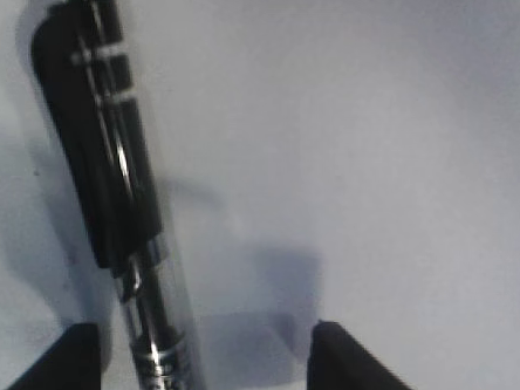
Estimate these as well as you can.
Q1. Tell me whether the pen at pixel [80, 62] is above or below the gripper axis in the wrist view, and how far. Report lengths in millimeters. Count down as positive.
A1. -62

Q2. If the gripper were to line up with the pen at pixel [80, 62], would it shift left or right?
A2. left

